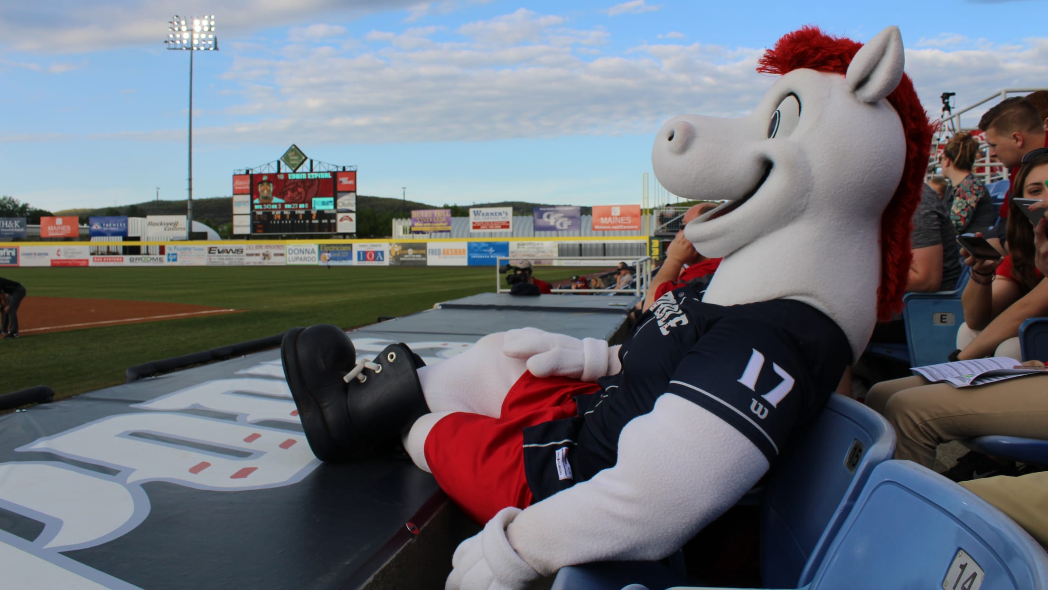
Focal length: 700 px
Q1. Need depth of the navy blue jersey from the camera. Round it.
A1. 1.1 m

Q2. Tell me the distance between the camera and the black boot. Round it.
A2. 1.7 m

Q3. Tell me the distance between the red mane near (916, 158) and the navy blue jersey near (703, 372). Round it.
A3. 0.6 m

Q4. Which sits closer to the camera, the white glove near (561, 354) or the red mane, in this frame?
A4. the red mane

